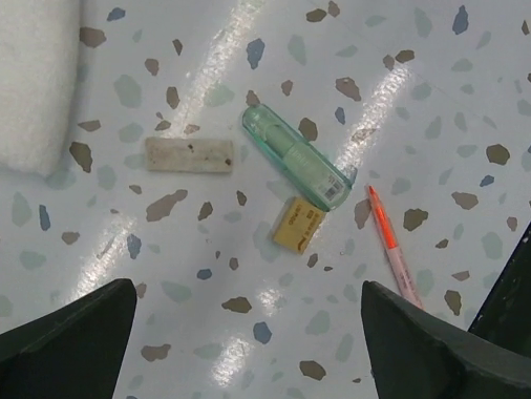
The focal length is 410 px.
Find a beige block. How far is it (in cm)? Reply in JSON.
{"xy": [189, 154], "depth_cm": 25.4}
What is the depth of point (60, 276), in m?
0.261
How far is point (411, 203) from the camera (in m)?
0.287
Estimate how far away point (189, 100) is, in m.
0.263
